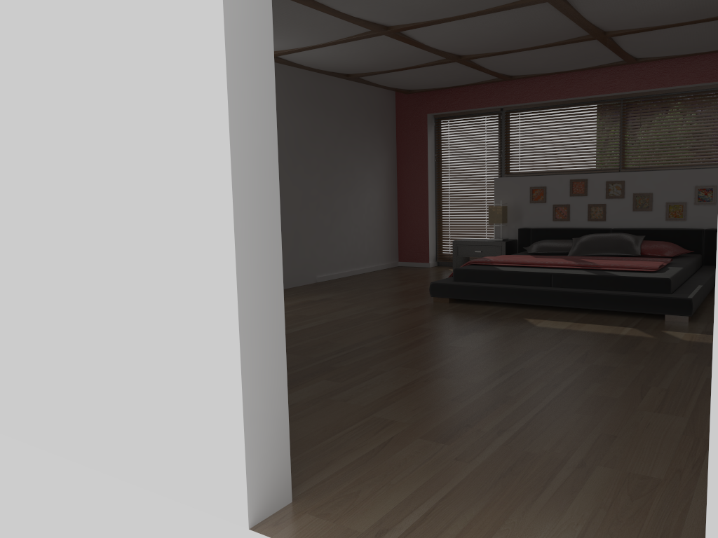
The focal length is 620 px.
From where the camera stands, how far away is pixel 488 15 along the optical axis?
4809 millimetres

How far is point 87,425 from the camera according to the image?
2.32 m

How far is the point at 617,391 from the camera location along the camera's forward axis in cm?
308

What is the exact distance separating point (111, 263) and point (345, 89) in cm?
606

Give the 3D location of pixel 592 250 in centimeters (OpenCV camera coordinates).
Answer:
(244, -19, 649)

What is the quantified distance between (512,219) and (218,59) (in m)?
6.52

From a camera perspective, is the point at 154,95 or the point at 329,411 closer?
the point at 154,95

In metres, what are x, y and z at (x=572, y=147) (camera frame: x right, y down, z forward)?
(2.60, -1.48, 7.59)

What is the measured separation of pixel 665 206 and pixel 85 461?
6434 millimetres

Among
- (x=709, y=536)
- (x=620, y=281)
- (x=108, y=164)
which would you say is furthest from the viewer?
(x=620, y=281)

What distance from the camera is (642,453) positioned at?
7.69ft

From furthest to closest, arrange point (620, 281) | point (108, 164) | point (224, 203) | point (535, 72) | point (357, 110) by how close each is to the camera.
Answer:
point (357, 110) > point (535, 72) > point (620, 281) > point (108, 164) > point (224, 203)

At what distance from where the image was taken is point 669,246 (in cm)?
625

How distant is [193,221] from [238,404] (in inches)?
22.2

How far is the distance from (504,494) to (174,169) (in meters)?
1.48

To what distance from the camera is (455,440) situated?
252 centimetres

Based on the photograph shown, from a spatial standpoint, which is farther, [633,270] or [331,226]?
[331,226]

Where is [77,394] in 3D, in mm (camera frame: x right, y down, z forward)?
(-1059, 473, 2339)

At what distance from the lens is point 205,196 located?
183 centimetres

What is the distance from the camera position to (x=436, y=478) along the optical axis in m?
2.19

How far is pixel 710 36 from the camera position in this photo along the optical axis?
18.0 feet

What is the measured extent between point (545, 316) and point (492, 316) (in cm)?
41

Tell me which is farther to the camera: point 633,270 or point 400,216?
point 400,216
